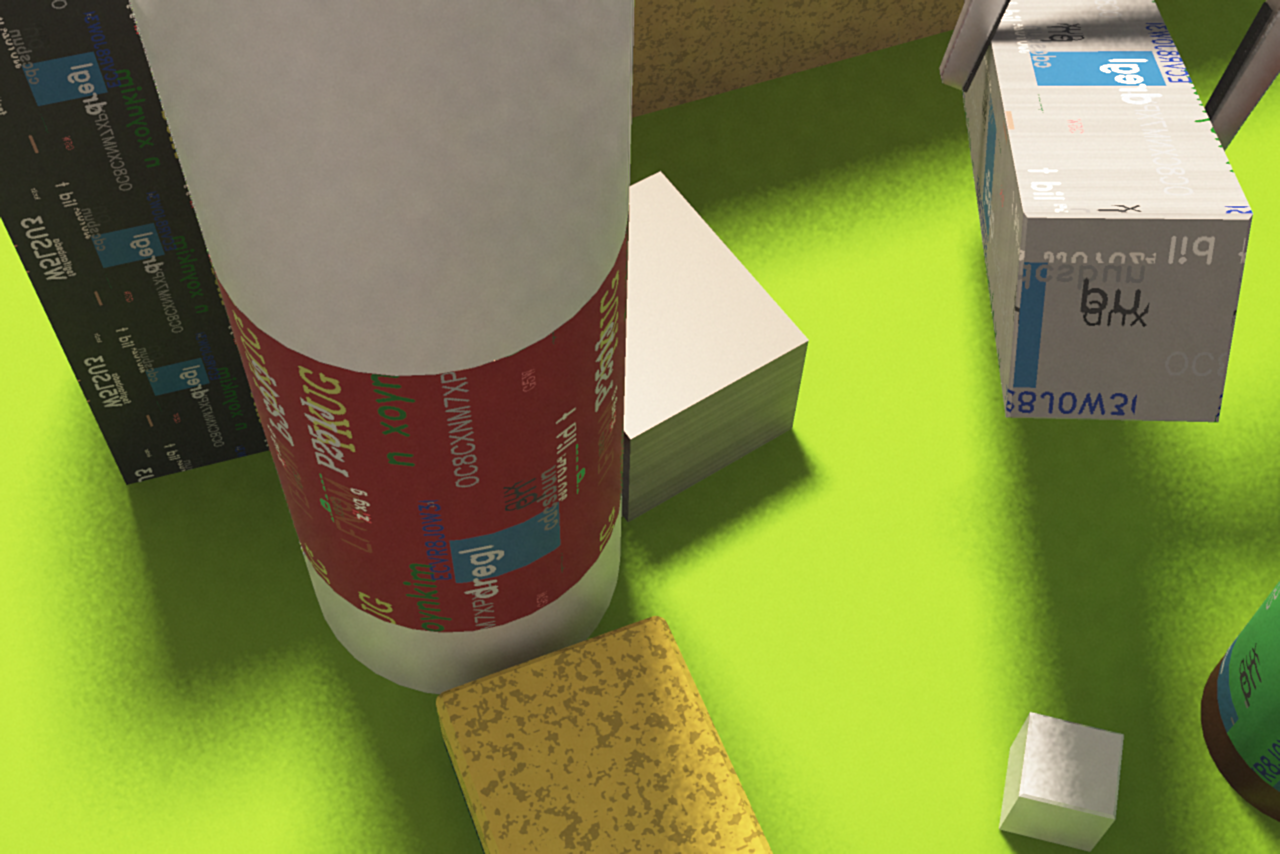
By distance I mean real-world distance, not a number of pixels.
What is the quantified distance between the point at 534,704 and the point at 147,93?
0.571 ft

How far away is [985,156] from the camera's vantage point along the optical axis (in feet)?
1.32

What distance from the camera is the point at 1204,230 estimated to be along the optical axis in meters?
0.31

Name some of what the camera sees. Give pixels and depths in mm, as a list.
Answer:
- block (1062, 782): 416 mm

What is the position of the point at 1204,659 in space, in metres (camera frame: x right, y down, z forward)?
(0.158, 0.065, 0.464)

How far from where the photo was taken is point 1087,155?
33.4 centimetres

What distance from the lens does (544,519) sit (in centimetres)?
38.7

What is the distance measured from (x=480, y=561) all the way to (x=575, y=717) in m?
0.06

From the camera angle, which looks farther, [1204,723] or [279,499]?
[279,499]

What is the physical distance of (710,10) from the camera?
54.0 cm

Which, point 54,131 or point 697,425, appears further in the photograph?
point 697,425

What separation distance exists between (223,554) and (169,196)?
12.2cm

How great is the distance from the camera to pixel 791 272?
1.752ft

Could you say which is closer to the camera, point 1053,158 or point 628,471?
point 1053,158

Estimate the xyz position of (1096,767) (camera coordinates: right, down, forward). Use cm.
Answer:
(11.5, 8.6, 41.8)

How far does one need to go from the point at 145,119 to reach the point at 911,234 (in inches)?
10.38

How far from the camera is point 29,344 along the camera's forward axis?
512mm

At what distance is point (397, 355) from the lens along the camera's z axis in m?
0.32
